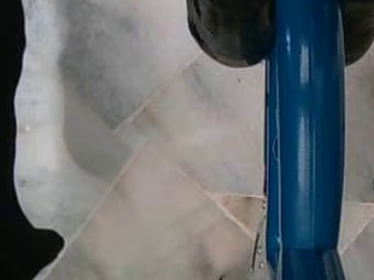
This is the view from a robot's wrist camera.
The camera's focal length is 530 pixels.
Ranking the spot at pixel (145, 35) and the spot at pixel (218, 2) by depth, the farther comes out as the spot at pixel (145, 35).
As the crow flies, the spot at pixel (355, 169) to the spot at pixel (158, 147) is 245 mm.
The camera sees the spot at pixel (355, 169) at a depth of 632 mm.
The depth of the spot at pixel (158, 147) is 679 mm.
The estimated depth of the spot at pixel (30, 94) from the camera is 670 mm.
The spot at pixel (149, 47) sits 650 mm from the camera.
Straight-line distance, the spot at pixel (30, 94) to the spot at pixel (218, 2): 628 mm.
